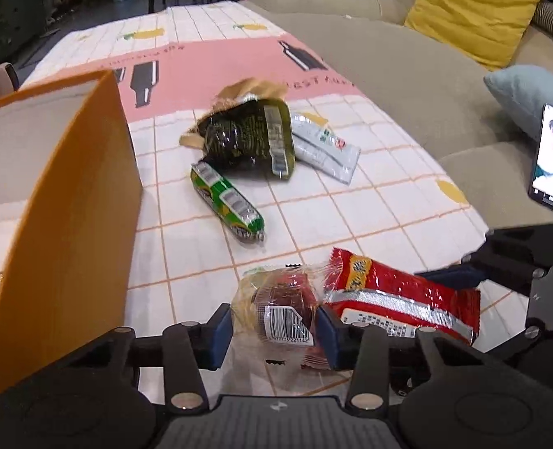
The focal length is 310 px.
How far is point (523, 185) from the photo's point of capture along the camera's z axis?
1.088 feet

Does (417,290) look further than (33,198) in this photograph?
Yes

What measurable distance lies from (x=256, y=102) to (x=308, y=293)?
7.20 inches

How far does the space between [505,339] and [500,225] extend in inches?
5.86

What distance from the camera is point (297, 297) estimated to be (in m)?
0.142

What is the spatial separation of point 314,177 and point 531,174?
1.100 feet

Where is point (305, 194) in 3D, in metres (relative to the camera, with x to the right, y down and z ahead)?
(0.025, -0.027, 0.266)

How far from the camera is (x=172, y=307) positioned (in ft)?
0.626

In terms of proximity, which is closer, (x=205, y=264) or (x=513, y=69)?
(x=205, y=264)

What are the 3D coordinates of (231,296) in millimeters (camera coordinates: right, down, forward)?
(-30, 48, 200)

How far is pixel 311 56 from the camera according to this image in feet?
1.582

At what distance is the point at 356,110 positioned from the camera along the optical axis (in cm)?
36.9

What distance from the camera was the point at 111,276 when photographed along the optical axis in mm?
165

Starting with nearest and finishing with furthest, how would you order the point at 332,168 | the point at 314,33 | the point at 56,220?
the point at 56,220
the point at 332,168
the point at 314,33

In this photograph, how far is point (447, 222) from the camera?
0.261 meters

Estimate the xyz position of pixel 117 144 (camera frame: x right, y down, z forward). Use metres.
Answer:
(-0.106, -0.055, 0.181)

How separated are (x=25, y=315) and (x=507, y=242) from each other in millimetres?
243

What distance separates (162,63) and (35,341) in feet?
1.612

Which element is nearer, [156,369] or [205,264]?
[156,369]

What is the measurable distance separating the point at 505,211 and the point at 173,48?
597 millimetres

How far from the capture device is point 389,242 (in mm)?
240

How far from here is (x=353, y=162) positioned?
0.300 metres

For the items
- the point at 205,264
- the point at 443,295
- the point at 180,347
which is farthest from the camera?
the point at 205,264
